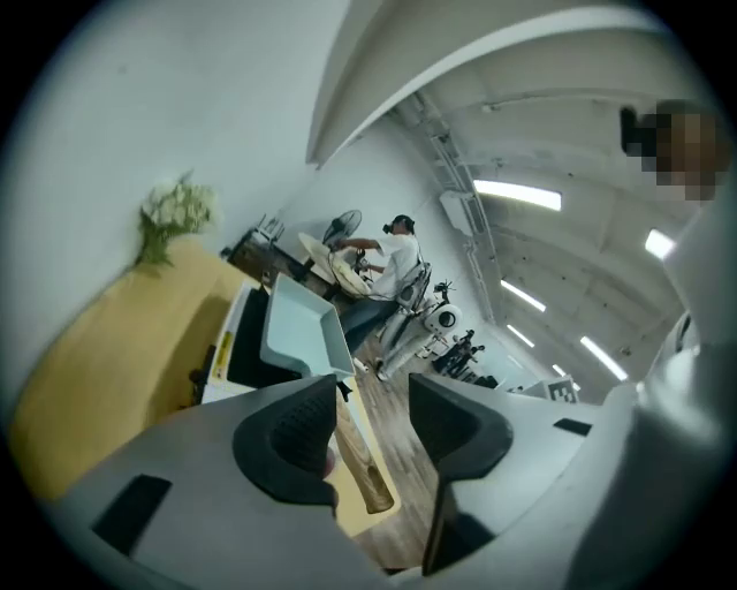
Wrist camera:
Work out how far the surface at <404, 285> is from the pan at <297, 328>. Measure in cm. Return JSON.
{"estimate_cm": 107.0}
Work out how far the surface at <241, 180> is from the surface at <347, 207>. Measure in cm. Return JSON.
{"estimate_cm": 245.6}
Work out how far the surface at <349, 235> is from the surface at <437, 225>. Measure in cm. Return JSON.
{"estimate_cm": 194.0}
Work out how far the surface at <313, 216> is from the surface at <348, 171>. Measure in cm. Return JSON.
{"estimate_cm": 90.9}
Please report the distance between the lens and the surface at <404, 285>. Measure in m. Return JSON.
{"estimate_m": 1.296}
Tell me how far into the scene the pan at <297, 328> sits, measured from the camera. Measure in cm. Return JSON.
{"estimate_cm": 30.6}
